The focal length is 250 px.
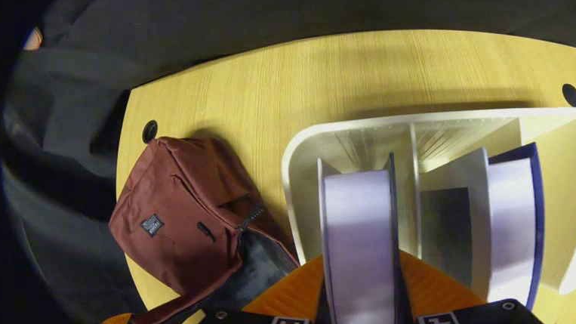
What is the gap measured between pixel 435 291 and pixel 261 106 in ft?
1.171

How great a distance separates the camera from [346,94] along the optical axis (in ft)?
1.105

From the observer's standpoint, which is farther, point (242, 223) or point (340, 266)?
point (242, 223)

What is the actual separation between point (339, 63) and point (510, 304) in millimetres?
385

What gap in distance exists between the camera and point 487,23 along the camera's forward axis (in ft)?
0.717

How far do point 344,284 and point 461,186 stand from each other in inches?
3.48

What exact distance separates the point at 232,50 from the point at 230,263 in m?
0.362

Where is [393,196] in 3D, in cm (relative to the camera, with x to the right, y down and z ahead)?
(5.0, 2.0, 10.8)

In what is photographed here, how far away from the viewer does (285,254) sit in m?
0.274

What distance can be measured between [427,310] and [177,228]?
12.45 inches

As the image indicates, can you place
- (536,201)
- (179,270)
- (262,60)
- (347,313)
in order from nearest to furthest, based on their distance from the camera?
(536,201)
(347,313)
(179,270)
(262,60)

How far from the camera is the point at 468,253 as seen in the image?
0.316 ft

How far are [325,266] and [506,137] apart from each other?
0.566 feet

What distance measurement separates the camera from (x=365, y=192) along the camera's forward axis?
113 mm

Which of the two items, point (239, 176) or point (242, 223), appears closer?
point (242, 223)

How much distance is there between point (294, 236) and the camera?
0.537 feet

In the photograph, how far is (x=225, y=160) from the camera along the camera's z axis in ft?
1.096

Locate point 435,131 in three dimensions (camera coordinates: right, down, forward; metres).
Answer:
(0.105, -0.026, 0.149)

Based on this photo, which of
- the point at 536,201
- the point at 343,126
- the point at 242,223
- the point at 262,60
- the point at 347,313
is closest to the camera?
the point at 536,201

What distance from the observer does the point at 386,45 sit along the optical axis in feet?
1.061

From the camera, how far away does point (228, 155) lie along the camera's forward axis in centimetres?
35.3

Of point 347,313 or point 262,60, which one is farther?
point 262,60

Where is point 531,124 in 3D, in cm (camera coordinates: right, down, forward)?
(19.4, -3.5, 11.9)
